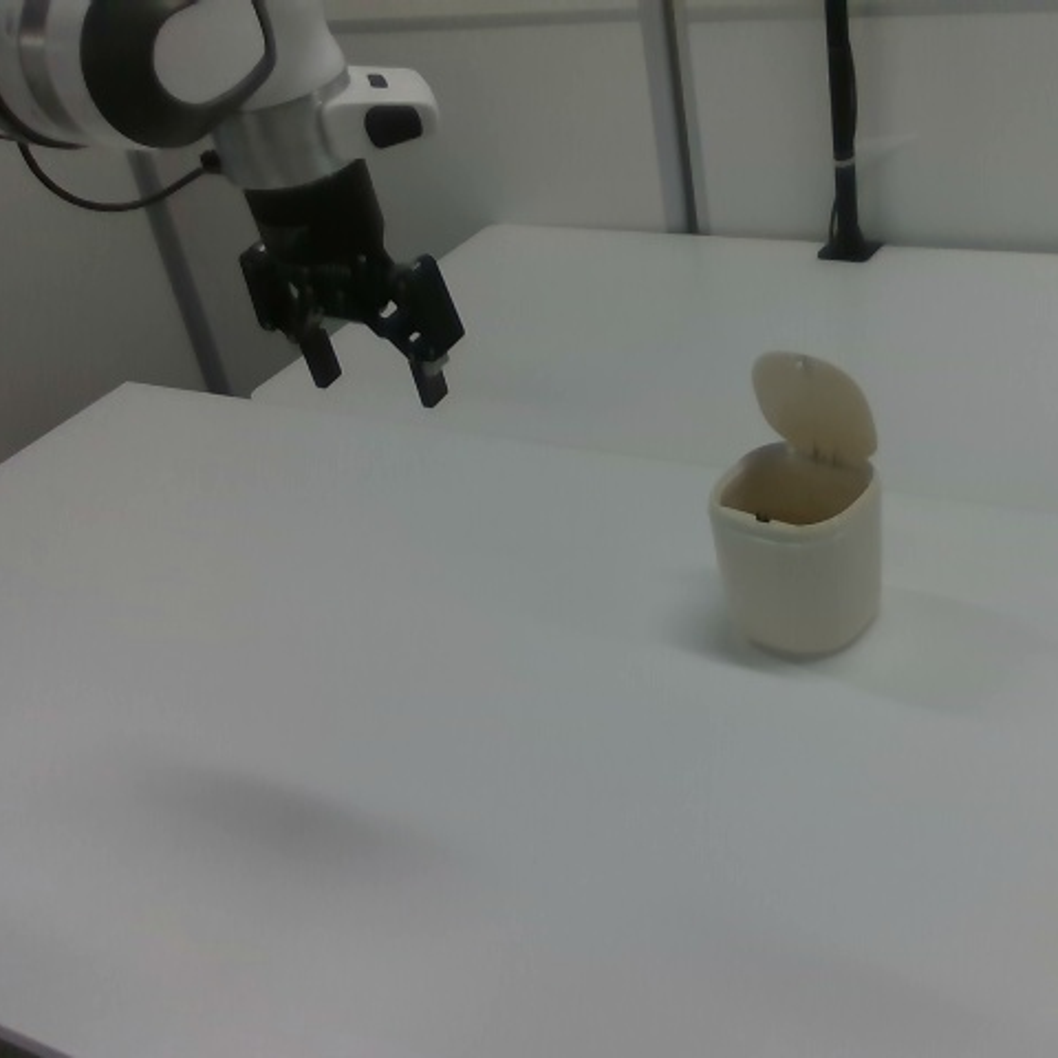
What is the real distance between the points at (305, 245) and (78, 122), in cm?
15.9
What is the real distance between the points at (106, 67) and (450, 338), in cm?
26.6
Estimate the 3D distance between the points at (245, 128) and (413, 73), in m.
0.116
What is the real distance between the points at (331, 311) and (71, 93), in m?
0.238
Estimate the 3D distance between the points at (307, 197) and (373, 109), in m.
0.065
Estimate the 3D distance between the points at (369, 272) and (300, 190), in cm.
6.2
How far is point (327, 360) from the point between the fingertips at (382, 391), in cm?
4.7
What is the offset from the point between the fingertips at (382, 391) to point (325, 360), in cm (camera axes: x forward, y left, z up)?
0.9, 4.1, 2.2
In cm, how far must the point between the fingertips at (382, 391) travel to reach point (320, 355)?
5.0
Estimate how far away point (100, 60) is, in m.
0.635
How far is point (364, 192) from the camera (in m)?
0.808
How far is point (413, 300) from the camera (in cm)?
81.9
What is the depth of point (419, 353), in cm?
85.0
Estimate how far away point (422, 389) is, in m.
0.872
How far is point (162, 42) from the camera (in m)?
0.644
